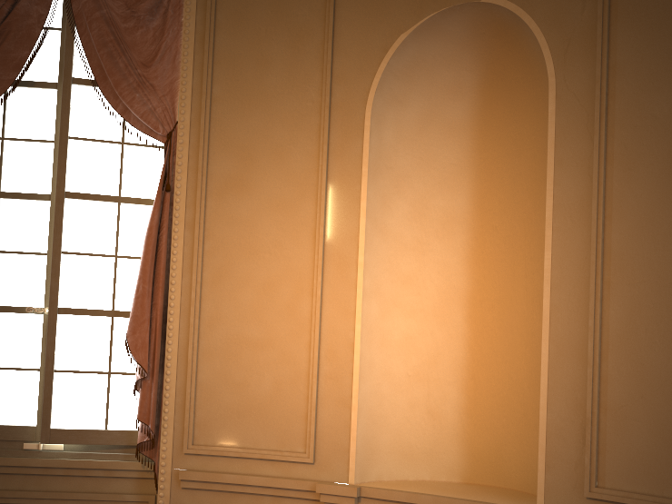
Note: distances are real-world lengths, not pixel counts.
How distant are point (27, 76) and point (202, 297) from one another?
5.30 feet

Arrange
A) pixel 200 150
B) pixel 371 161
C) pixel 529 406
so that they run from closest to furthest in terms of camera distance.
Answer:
pixel 529 406 < pixel 371 161 < pixel 200 150

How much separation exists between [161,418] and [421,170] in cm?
185

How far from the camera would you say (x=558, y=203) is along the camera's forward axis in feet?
11.1

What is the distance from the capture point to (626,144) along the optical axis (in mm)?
3202

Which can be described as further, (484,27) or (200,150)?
(200,150)

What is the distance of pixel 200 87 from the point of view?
4317 millimetres

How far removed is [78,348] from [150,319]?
48 cm

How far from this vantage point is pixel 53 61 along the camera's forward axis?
460 centimetres

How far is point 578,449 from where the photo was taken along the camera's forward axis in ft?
10.3

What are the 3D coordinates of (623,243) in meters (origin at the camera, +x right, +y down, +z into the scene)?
(1.13, -0.03, 3.15)

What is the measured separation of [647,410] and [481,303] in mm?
1195

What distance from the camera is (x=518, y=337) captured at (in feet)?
12.7

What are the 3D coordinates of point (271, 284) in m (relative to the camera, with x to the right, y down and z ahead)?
(-0.33, 0.17, 4.06)

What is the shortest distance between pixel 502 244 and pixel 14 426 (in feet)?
9.00

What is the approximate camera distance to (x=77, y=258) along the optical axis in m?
4.36

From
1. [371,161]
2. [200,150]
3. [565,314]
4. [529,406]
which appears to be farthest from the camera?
[200,150]

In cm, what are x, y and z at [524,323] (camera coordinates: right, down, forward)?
(91, 34, 384)

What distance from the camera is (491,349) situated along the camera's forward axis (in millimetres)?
3966

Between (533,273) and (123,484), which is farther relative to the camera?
(123,484)

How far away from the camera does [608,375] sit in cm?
311

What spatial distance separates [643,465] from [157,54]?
3104mm

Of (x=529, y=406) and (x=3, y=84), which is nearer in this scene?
(x=529, y=406)
